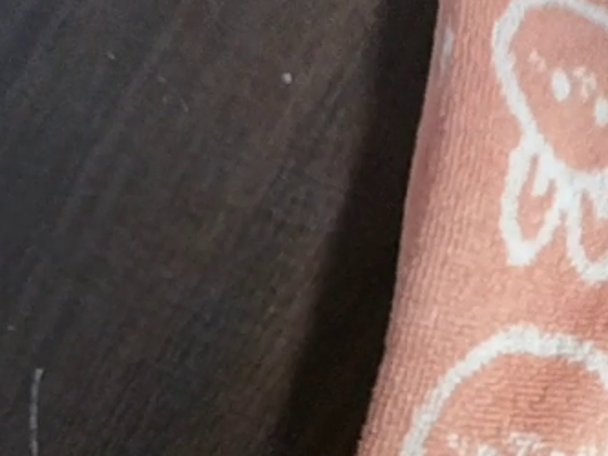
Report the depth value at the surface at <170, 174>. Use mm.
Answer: 138
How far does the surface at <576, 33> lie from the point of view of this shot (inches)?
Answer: 5.1
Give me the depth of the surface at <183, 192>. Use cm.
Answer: 13.7
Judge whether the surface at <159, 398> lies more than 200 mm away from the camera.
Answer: No
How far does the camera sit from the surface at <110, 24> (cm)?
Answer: 14.7
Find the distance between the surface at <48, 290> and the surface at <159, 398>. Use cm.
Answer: 3.6
